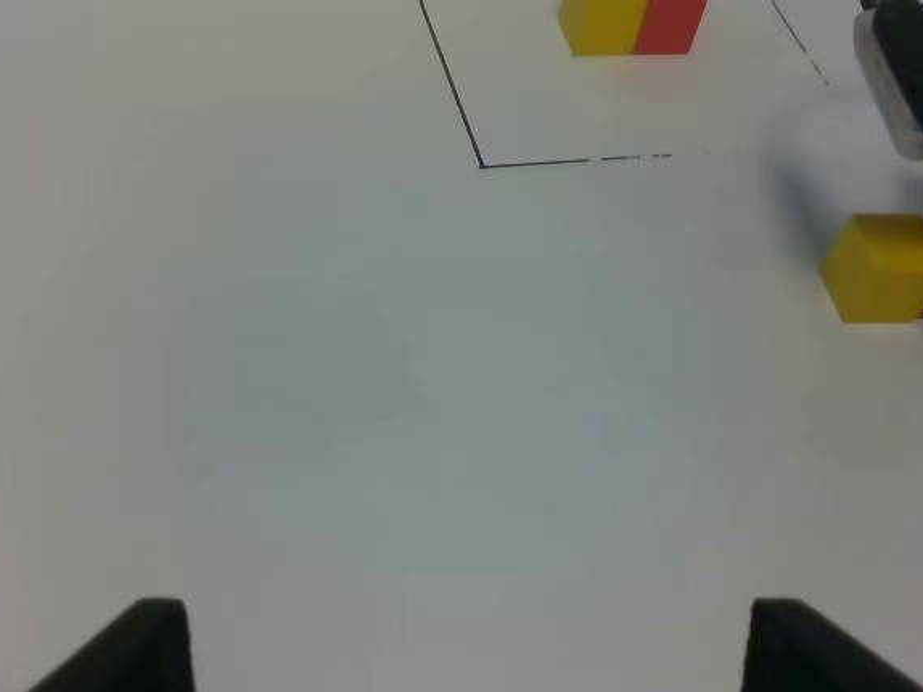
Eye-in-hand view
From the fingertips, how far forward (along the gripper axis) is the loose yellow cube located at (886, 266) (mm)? approximately 330 millimetres
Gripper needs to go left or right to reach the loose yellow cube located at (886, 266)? right
